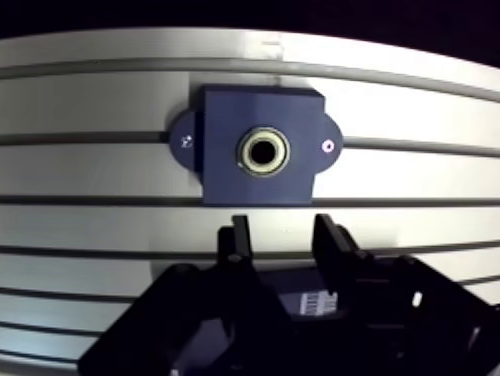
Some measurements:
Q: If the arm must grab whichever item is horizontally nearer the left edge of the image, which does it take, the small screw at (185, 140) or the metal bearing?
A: The small screw
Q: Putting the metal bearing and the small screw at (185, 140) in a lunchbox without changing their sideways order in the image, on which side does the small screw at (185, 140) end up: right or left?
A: Left
